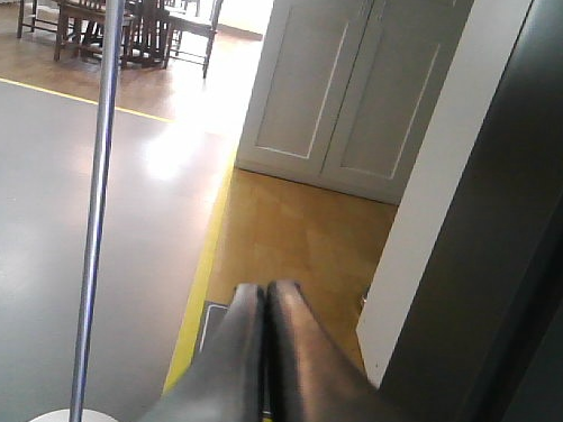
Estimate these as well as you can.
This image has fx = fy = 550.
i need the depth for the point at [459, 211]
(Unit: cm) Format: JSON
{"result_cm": 119.7}
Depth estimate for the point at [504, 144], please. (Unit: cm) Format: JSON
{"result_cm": 105.9}
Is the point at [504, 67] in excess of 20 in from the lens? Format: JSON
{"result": true}
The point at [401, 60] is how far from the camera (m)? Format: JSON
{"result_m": 2.862}
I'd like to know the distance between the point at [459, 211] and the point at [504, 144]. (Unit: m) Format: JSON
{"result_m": 0.193}
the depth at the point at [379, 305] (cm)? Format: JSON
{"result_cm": 172.7}
